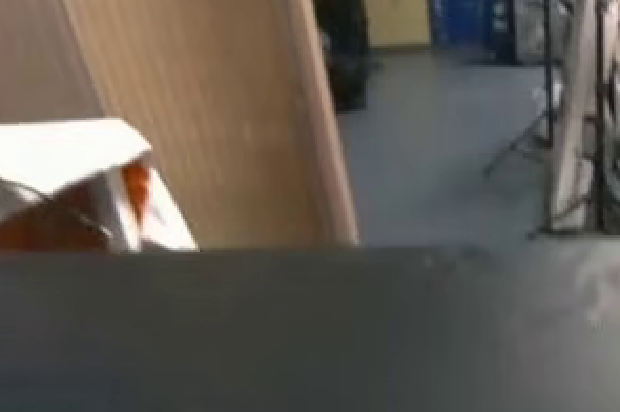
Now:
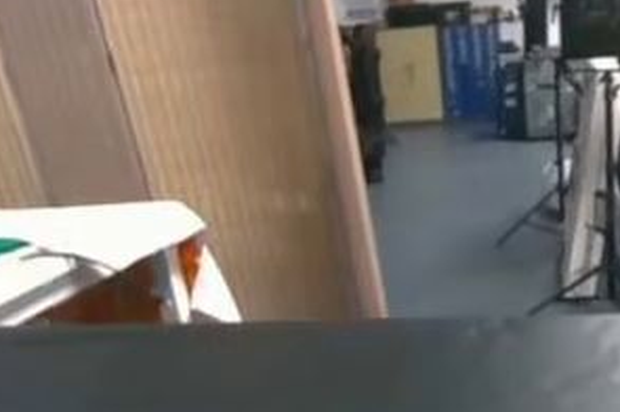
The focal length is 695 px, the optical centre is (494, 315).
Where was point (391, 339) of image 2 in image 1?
[330, 270]
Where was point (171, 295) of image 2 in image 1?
[116, 224]
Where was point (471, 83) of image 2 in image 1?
[459, 4]
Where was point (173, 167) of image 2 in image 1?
[126, 87]
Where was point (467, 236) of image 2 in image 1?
[452, 165]
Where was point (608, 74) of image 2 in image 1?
out of view
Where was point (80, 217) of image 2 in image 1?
[4, 135]
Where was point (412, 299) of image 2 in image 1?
[389, 229]
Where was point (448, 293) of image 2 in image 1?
[431, 224]
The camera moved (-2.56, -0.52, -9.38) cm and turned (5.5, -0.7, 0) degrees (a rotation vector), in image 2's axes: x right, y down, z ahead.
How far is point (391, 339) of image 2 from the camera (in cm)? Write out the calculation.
Match in image 1: (330, 270)
Lens distortion: small
Without the rotation = (330, 270) rotated by (-5.5, 0.7, 0) degrees = (339, 337)
Disparity in x = 339 - 391 = -52 px
Pixels from centre = 339 - 494 = -155 px
Depth = (focal length * move right - pixels from centre * move ahead) / disparity = (695 * (-2.56) - (-155) * (-9.38)) / (-52) = (-1779.2 - 1453.9) / (-52) = -3233.1 / (-52) = 62.2 cm
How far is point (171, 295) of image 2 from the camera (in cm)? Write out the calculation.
Match in image 1: (116, 224)
Lens distortion: small
Without the rotation = (116, 224) rotated by (-5.5, 0.7, 0) degrees = (130, 292)
Disparity in x = 130 - 171 = -41 px
Pixels from centre = 130 - 494 = -364 px
Depth = (focal length * move right - pixels from centre * move ahead) / disparity = (695 * (-2.56) - (-364) * (-9.38)) / (-41) = (-1779.2 - 3414.32) / (-41) = -5193.52 / (-41) = 126.7 cm
